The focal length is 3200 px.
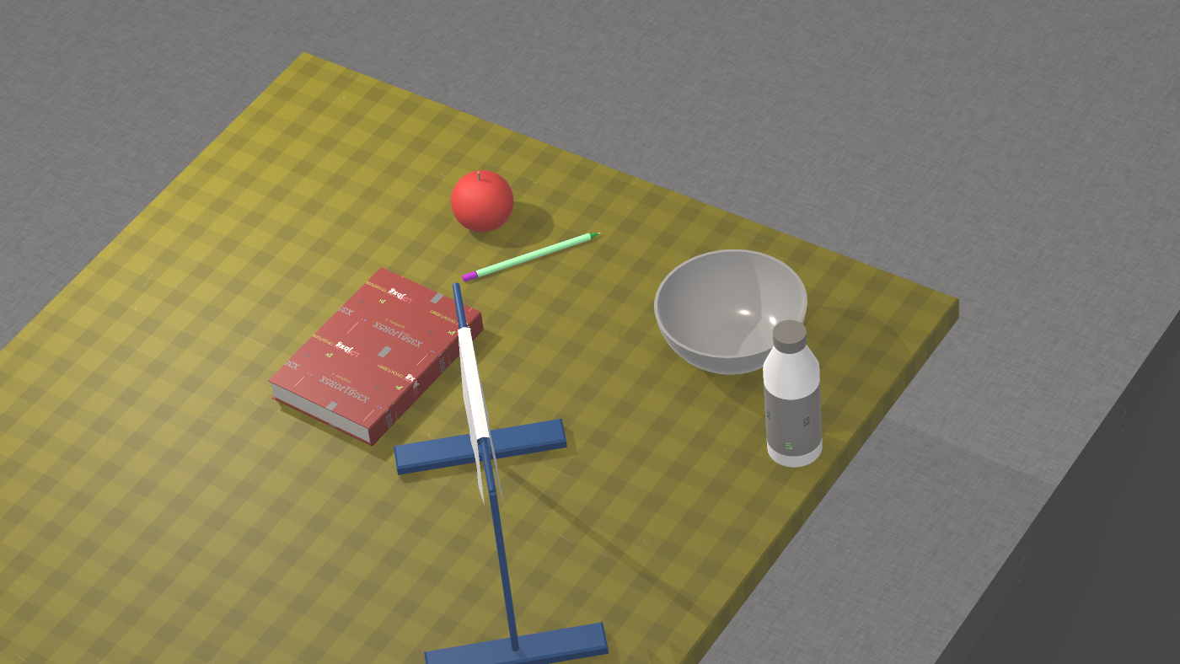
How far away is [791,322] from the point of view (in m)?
2.87

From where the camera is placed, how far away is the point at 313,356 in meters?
3.06

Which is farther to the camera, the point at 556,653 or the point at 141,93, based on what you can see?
the point at 141,93

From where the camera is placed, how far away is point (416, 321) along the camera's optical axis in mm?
3088

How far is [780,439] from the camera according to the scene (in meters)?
2.93

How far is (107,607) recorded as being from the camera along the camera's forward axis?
2897 mm

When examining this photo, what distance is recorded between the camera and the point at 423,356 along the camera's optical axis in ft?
10.02

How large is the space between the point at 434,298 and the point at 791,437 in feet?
1.33

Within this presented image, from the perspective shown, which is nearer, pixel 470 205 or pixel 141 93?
pixel 470 205

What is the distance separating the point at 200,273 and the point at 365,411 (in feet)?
0.95

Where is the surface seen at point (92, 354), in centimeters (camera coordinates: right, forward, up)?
(-48.6, 312.5, -2.2)

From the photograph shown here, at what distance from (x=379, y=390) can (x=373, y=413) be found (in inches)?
1.16

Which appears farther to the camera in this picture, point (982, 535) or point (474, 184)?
point (982, 535)

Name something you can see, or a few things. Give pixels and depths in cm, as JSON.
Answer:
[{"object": "book", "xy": [374, 356], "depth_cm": 305.9}, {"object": "bowl", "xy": [727, 308], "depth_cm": 309.1}]

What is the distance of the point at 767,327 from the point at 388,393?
36.9 cm

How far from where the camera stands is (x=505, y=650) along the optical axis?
2.81m

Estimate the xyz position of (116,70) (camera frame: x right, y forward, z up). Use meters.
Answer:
(-0.665, 4.492, 0.368)

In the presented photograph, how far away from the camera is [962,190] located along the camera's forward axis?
4.19m
